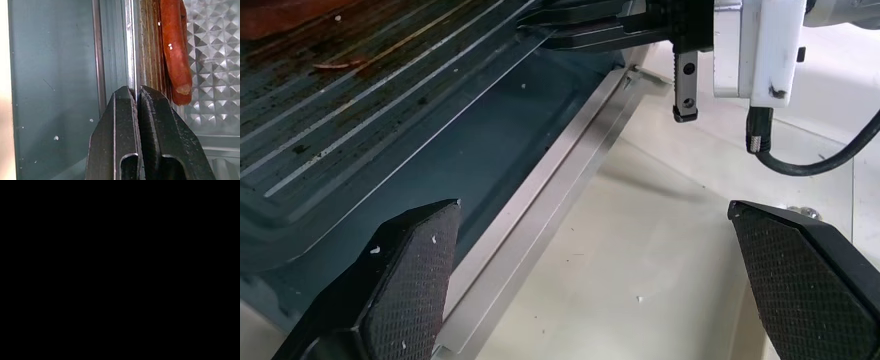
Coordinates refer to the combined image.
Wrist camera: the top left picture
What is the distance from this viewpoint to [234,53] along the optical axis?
20.6cm

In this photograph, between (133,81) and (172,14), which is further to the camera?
(172,14)

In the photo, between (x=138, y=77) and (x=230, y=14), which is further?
(x=230, y=14)

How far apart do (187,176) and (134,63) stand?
0.069 meters

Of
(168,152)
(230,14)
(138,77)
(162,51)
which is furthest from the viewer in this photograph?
(230,14)

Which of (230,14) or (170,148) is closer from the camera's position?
(170,148)

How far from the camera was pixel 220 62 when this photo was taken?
0.211m

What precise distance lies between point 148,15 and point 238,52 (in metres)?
0.141

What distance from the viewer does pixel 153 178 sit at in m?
0.066

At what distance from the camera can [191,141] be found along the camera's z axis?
0.222 ft

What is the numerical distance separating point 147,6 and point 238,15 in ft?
0.473

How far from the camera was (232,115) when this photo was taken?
0.686 ft

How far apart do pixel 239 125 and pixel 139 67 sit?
0.168 m

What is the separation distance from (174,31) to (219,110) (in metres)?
0.126

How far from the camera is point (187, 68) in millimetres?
140

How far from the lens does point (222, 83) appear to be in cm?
21.1

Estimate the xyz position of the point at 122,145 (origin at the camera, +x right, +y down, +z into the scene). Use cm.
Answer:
(0.1, 1.7, 6.3)

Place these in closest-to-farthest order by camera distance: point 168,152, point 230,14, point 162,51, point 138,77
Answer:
point 168,152, point 138,77, point 162,51, point 230,14

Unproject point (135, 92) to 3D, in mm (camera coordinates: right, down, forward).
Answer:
(6, 1, 78)

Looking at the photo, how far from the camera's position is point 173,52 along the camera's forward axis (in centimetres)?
12.1

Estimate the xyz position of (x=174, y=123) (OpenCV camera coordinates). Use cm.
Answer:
(1.8, 1.1, 7.1)

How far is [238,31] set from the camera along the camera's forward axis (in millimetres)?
204
